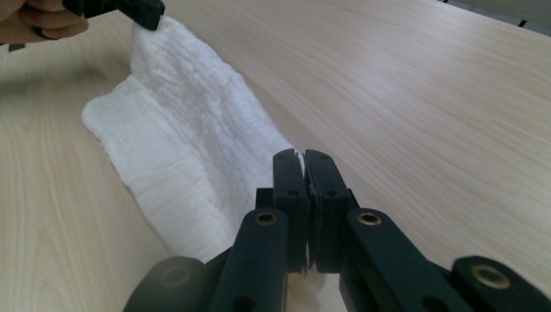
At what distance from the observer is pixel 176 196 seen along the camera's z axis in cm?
21.4

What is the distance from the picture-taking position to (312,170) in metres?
0.089

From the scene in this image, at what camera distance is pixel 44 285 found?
0.181 m

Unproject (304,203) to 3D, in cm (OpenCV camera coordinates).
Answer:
(0.8, 1.3, 7.6)

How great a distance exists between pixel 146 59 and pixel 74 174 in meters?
0.120

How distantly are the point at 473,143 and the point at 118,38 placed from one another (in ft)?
1.492

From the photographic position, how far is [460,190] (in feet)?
0.660

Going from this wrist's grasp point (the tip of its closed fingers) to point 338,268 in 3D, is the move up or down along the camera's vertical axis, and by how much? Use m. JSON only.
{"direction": "down", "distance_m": 0.024}

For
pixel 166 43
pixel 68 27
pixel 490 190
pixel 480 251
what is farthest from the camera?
pixel 68 27

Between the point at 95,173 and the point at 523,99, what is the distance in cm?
38.6

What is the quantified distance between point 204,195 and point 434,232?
15.9 centimetres

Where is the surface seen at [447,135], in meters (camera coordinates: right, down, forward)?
(0.145, -0.017, 0.235)

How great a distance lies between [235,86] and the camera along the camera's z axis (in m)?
0.198

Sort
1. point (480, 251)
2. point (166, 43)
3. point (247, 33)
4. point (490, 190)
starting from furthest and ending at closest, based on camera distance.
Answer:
point (247, 33)
point (166, 43)
point (490, 190)
point (480, 251)

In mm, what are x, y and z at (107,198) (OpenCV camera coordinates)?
(-133, 34, 222)

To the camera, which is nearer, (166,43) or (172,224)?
(172,224)

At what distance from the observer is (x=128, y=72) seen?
1.128ft

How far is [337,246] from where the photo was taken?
76 millimetres

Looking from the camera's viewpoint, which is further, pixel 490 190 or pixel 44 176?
pixel 44 176

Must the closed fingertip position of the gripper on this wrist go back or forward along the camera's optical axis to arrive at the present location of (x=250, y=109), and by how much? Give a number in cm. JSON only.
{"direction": "forward", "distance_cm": 7.0}

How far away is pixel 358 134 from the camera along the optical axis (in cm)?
24.4

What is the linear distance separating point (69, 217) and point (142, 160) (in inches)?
2.63

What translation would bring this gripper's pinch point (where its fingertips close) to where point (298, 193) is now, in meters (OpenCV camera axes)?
(-0.002, 0.004, -0.034)

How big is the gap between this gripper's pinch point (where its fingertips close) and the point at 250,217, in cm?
4.6

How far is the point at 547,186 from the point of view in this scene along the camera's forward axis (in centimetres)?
19.8

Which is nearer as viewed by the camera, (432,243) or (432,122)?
(432,243)

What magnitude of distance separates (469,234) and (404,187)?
48 millimetres
